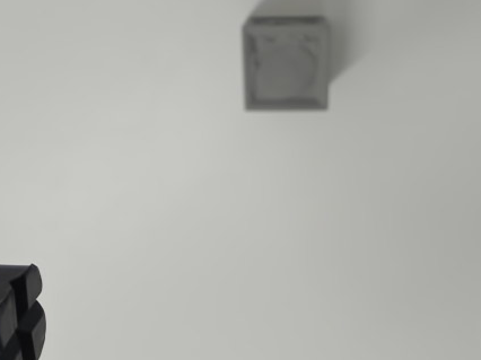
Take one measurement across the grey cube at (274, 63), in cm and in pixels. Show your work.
True size ≈ 5.3 cm
Edge pixels: (244, 63), (329, 63)
Size in pixels = 329 - 244 = 85 px
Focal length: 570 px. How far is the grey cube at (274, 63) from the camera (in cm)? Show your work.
Distance = focal length · true size / size in pixels = 570 · 5.3 / 85 = 35.5 cm
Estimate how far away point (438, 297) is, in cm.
45.5
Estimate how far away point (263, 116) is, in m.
0.42
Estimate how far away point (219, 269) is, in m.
0.45
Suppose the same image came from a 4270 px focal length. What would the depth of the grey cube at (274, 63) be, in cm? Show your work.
Distance = focal length · true size / size in pixels = 4270 · 5.3 / 85 = 266.2 cm
